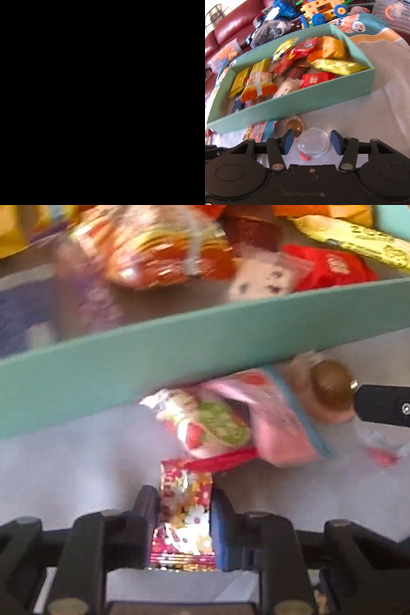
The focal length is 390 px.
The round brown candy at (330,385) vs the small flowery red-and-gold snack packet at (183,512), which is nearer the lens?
small flowery red-and-gold snack packet
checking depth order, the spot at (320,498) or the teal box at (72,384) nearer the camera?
teal box at (72,384)
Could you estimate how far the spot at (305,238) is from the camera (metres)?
0.287
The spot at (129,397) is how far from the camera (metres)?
0.186
